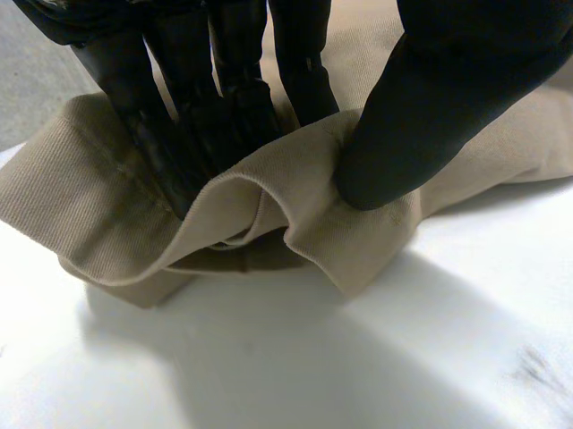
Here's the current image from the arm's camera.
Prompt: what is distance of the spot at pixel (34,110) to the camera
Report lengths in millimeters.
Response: 538

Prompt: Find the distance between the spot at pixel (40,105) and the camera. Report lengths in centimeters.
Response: 54.1

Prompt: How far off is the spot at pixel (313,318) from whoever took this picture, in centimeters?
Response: 18.2

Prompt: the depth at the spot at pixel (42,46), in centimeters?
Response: 52.0

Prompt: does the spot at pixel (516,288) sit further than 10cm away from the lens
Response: yes

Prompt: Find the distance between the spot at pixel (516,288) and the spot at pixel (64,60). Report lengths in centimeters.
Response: 65.2

